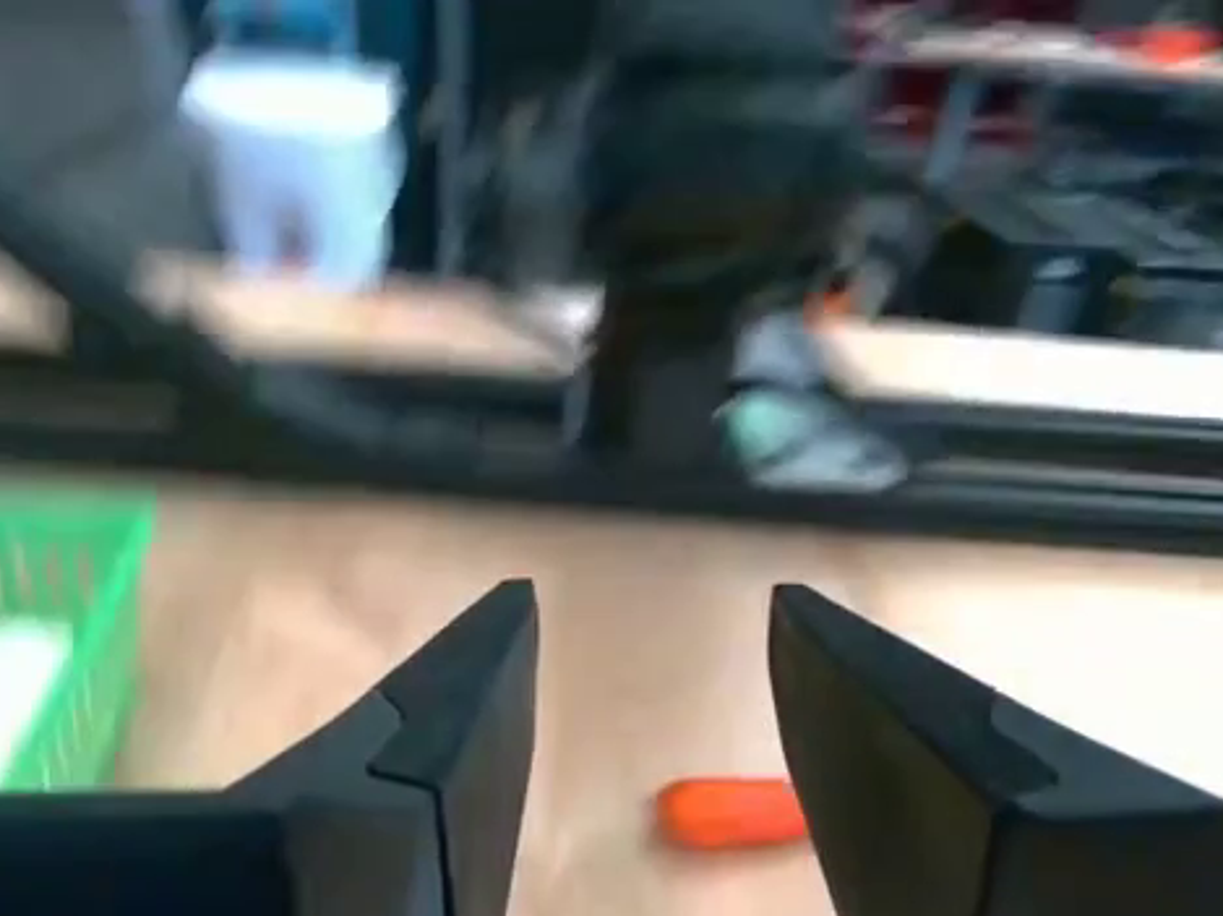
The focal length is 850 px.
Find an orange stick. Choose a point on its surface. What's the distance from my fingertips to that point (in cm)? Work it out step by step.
Where the fingertips would meet: at (661, 617), depth ≈ 10.9 cm
Orange stick: at (715, 810), depth ≈ 20.3 cm
Forward = object depth - fingertip depth = 20.3 - 10.9 = 9.4 cm
Right of the fingertips ≈ 2.2 cm
Down from the fingertips ≈ 6.3 cm
Total distance = sqrt(forward^2 + right^2 + down^2) = sqrt(9.4^2 + 2.2^2 + 6.3^2) = 11.5 cm
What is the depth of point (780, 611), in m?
0.100
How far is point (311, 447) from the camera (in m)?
0.303
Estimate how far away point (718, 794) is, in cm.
20.7
